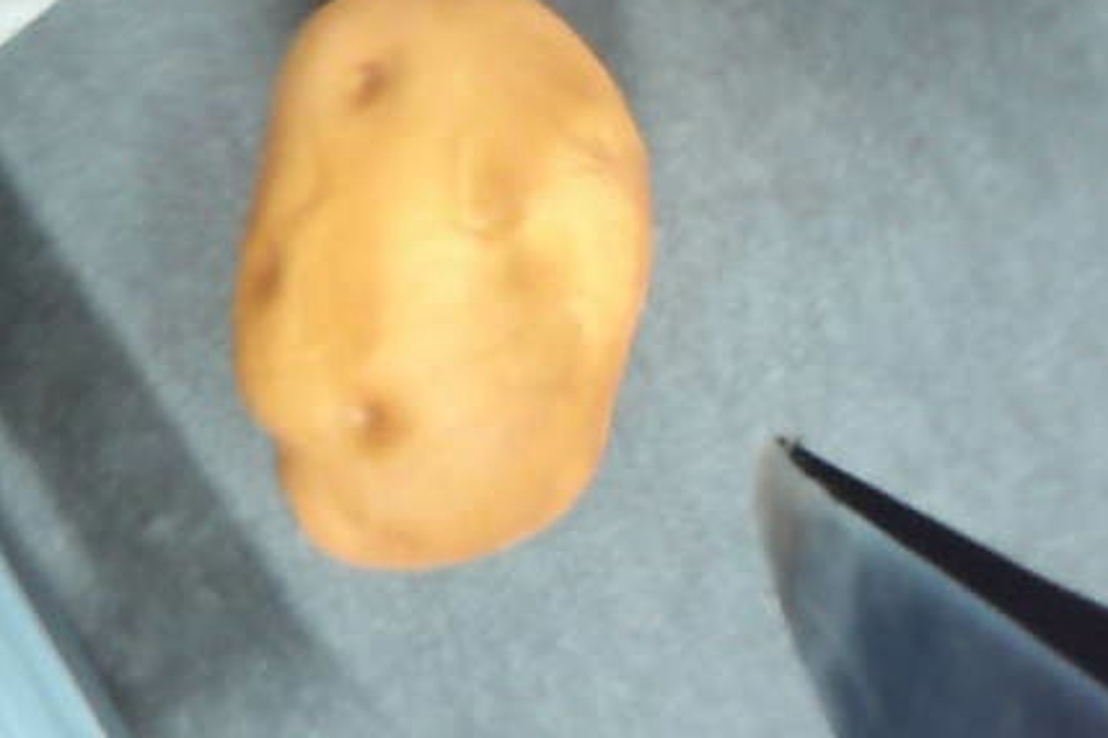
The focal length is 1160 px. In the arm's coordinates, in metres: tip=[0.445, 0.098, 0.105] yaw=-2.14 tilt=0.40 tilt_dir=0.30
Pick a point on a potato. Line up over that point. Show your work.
Potato: at (441, 265)
Going straight down, the gripper lands at: (460, 394)
Gap right in the image ≈ -0.002 m
Gap up in the image ≈ 0.019 m
Image right, in the arm's axes = (cos(yaw), sin(yaw)) = (cos(-2.14), sin(-2.14)) = (-0.539, -0.842)
Image up, in the arm's axes = (-sin(yaw), cos(yaw)) = (0.842, -0.539)
Move = gap right × image right + gap up × image up = -0.002 × (-0.539, -0.842) + 0.019 × (0.842, -0.539) = (0.017, -0.009) m
New position = tip + move = (0.445, 0.098) + (0.017, -0.009) = (0.462, 0.089) m
Length of the move = √(0.017² + (-0.009)²) = 0.019 m
Lined up before moving (within 0.02 m)? 0.019 < 0.02, so yes
